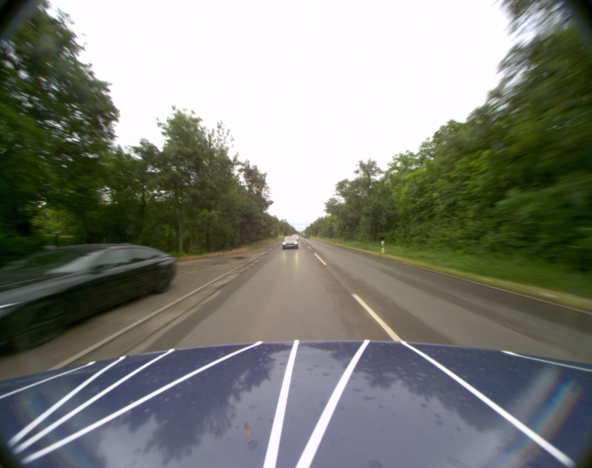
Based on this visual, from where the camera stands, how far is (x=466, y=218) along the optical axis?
43.8 feet

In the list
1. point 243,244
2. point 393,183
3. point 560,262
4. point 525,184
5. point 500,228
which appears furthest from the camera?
point 243,244

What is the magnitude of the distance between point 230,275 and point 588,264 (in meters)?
12.7

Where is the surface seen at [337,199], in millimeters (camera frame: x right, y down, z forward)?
(6902, -6407, 35869)

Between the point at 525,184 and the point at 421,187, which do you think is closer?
the point at 525,184

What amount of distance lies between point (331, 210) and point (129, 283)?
32828 mm

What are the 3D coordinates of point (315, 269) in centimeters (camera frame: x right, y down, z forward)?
(88, 156, 974)

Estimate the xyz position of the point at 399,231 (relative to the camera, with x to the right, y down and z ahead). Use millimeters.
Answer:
(9598, -414, 19515)

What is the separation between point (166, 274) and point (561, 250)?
14.2 m

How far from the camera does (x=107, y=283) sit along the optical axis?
4119mm

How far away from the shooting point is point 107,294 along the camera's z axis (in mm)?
4095

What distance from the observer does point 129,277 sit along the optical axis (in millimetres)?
4658

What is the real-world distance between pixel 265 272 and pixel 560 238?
34.2ft

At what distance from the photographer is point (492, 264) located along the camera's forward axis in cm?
899

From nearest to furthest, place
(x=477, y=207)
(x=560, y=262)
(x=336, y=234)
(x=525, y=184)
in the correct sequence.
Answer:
(x=560, y=262) < (x=525, y=184) < (x=477, y=207) < (x=336, y=234)

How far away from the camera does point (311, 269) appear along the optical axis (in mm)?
9842

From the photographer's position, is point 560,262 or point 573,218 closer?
point 573,218

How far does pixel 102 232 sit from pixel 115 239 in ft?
7.59

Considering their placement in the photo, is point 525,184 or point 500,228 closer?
point 525,184

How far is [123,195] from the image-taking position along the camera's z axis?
18271mm

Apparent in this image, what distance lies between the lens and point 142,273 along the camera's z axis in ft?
16.6

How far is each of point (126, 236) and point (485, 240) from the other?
2840 centimetres

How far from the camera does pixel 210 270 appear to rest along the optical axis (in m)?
10.3
